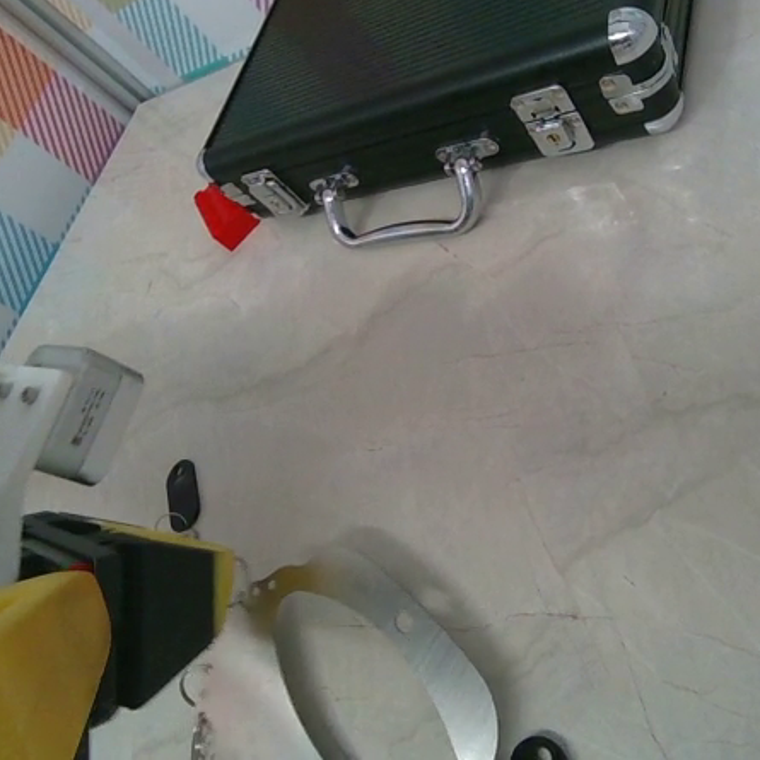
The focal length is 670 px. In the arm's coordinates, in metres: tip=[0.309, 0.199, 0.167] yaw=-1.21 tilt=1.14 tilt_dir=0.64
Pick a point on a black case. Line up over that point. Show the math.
Black case: pixel (400, 52)
Spot straight below the gripper: (709, 714)
Offset right in the picture ≈ -0.069 m
Offset up in the picture ≈ 0.305 m
Picture right, in the arm's axes = (cos(yaw), sin(yaw)) = (cos(-1.21), sin(-1.21)) = (0.353, -0.936)
Picture up, in the arm's axes = (-sin(yaw), cos(yaw)) = (0.936, 0.353)
Move = offset right · picture right + offset up · picture up = -0.069 · (0.353, -0.936) + 0.305 · (0.936, 0.353) = (0.261, 0.172) m
Goal = tip + move = (0.309, 0.199) + (0.261, 0.172) = (0.570, 0.371) m
Distance to move = √(0.261² + 0.172²) = 0.313 m
Lined up already (within 0.02 m)? 0.313 ≥ 0.02, so no
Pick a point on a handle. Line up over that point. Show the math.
Handle: pixel (461, 161)
Spot straight below the gripper: (709, 714)
Offset right in the picture ≈ -0.055 m
Offset up in the picture ≈ 0.247 m
Picture right, in the arm's axes = (cos(yaw), sin(yaw)) = (cos(-1.21), sin(-1.21)) = (0.353, -0.936)
Picture up, in the arm's axes = (-sin(yaw), cos(yaw)) = (0.936, 0.353)
Move = offset right · picture right + offset up · picture up = -0.055 · (0.353, -0.936) + 0.247 · (0.936, 0.353) = (0.212, 0.139) m
Goal = tip + move = (0.309, 0.199) + (0.212, 0.139) = (0.521, 0.338) m
Distance to move = √(0.212² + 0.139²) = 0.254 m
Lined up already (within 0.02 m)? 0.254 ≥ 0.02, so no
